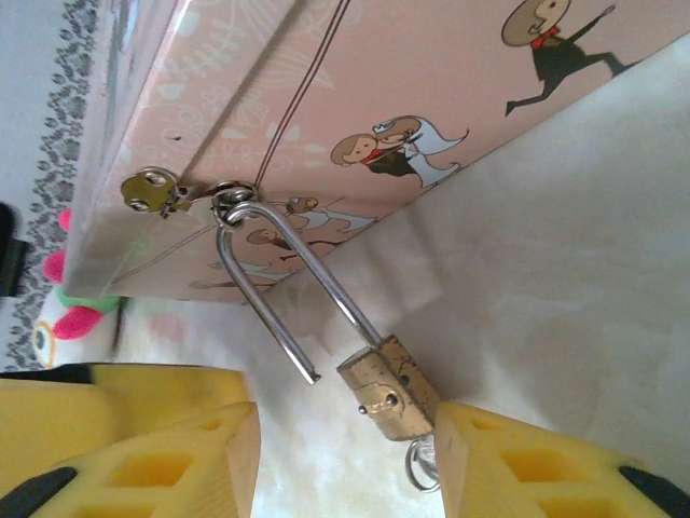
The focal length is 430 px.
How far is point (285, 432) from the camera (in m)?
0.18
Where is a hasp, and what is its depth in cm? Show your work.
Pixel: (161, 192)
Edge pixels: (122, 183), (179, 196)
Size in pixels = √((179 − 122)² + (196 − 183)²) = 58 px
Physical size ≈ 1.4 cm
Distance = focal length × physical size / size in pixels = 430 × 1.4 / 58 = 10.4 cm
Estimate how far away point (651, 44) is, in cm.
8.7
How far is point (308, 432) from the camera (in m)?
0.17
